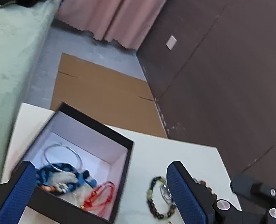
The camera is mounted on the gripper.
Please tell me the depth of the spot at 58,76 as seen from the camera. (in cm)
103.8 cm
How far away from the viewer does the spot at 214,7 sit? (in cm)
102.3 cm
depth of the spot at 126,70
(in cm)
149.3 cm
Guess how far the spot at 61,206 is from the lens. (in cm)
15.2 cm
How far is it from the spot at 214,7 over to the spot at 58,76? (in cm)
100.6 cm
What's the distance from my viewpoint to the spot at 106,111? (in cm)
104.2 cm
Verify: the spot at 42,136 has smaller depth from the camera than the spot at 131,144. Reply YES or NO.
YES
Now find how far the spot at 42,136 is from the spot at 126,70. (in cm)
133.8 cm
